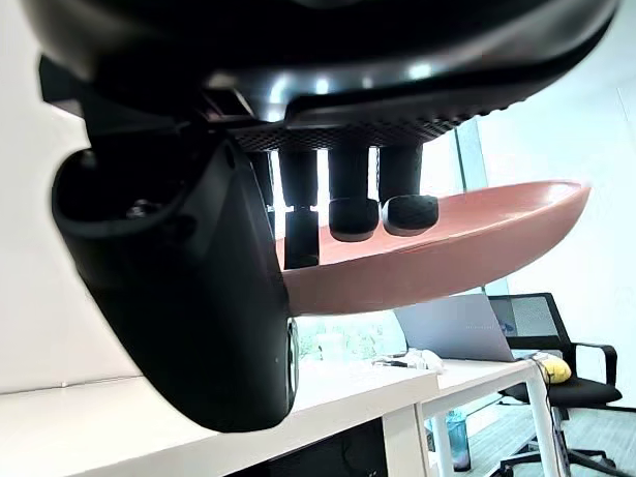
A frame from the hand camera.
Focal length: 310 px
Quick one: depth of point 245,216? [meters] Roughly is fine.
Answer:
Roughly 0.06 meters.
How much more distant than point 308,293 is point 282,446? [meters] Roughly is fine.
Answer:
Roughly 0.26 meters.
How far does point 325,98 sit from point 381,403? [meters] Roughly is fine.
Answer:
Roughly 0.51 meters.
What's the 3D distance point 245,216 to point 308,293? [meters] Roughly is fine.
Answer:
Roughly 0.04 meters.
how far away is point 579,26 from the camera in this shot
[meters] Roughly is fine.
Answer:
Roughly 0.04 meters.
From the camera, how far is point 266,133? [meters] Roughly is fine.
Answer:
Roughly 0.07 meters.
